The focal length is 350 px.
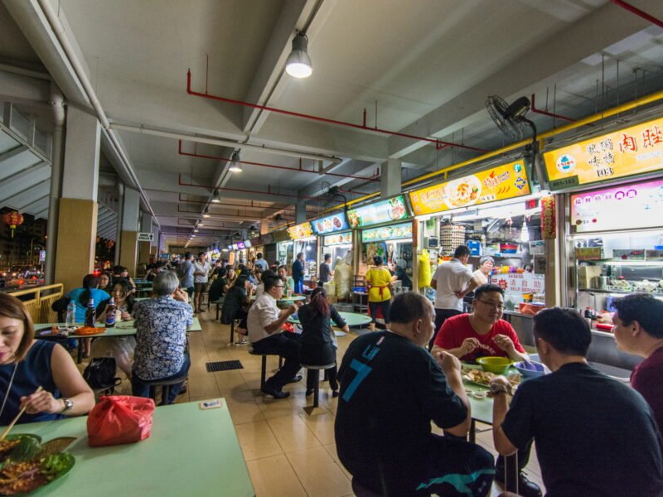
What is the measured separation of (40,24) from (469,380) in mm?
5226

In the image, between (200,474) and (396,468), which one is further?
(396,468)

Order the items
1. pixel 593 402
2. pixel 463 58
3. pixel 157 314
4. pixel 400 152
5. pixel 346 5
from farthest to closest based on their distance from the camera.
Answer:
pixel 400 152, pixel 463 58, pixel 346 5, pixel 157 314, pixel 593 402

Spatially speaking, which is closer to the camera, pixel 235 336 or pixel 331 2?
pixel 331 2

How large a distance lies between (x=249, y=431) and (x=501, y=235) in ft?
20.6

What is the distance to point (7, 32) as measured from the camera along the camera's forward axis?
465 centimetres

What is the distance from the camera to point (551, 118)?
6301 mm

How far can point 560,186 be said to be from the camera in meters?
4.43

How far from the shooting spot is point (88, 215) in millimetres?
6033

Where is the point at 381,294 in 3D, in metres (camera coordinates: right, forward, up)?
(1.02, 7.11, -0.92)

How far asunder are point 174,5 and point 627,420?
5.19 metres

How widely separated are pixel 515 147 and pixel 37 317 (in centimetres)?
746

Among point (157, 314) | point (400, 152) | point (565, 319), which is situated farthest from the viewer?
point (400, 152)

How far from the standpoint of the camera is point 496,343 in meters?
2.65

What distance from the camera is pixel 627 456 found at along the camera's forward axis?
3.85 ft

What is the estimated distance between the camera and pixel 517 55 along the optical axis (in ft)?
15.1

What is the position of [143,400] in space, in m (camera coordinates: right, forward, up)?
(-0.84, 1.61, -0.68)

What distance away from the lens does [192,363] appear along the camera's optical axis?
543cm

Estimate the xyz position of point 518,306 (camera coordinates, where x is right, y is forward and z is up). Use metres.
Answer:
(2.90, 5.42, -0.89)

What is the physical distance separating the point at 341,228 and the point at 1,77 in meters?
7.17

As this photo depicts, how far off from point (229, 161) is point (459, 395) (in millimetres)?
7933

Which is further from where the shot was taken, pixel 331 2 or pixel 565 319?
pixel 331 2

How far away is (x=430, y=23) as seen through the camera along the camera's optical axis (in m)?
4.11
